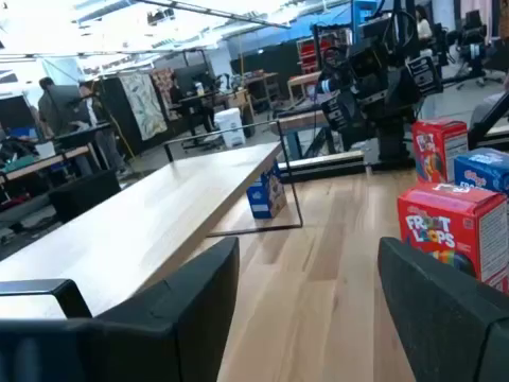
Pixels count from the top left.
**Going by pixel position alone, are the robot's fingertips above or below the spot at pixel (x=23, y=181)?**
below

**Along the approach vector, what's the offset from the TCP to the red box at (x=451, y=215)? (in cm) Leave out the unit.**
14.4

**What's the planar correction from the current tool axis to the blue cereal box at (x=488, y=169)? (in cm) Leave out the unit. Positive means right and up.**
+17.3, -2.8

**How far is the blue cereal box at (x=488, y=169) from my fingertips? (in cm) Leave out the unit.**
26.4

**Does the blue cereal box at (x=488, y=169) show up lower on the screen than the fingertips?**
no

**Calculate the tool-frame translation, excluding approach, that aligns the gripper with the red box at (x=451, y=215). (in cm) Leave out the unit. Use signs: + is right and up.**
+11.8, -5.0

